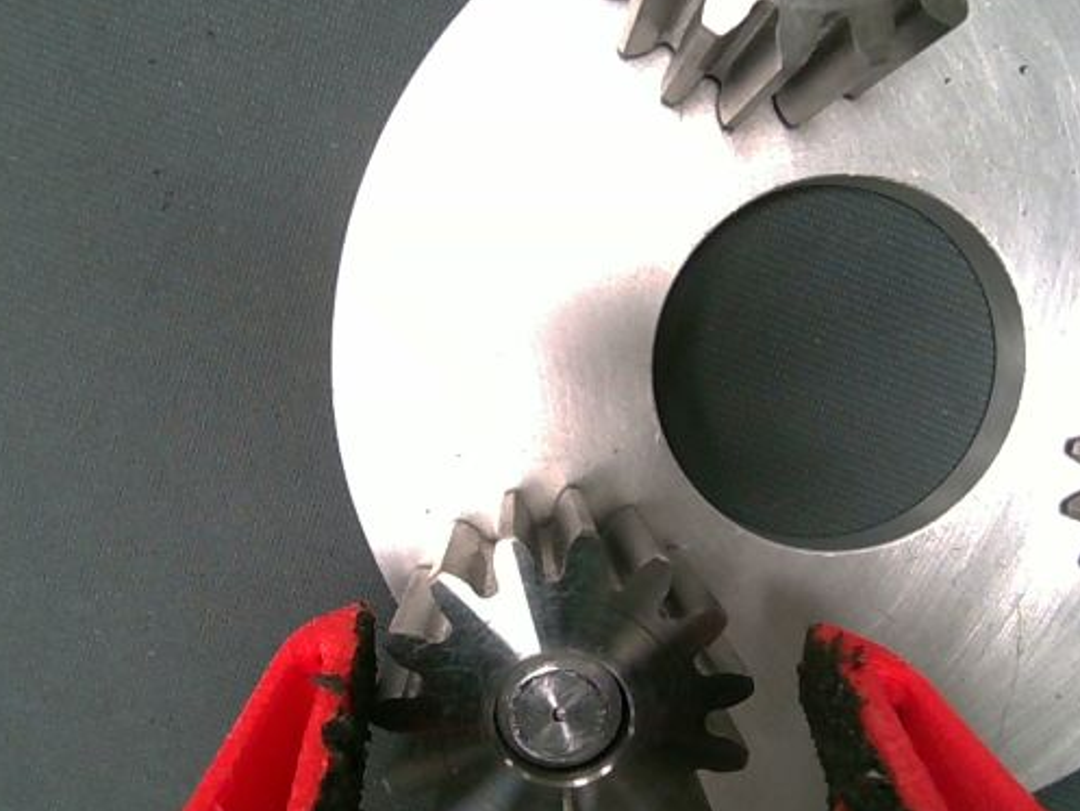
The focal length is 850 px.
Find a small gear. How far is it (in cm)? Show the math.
Pixel: (566, 683)
Edge pixels: (437, 809), (692, 576)
Apparent size = sqrt((692 - 437)^2 + (809 - 576)^2) = 345 px
Real size ≈ 3.7 cm
Distance = focal length * real size / apparent size = 850 * 3.7 / 345 = 9.1 cm
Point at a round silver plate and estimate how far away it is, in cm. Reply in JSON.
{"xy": [535, 201], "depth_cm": 11.0}
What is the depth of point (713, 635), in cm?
9.0
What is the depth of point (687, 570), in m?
0.098
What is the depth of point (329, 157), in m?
0.126
